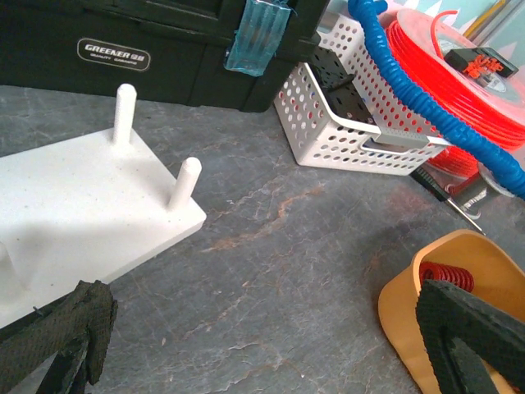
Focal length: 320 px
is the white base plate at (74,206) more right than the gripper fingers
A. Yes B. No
B. No
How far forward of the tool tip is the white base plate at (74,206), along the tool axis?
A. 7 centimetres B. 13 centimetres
B. 13 centimetres
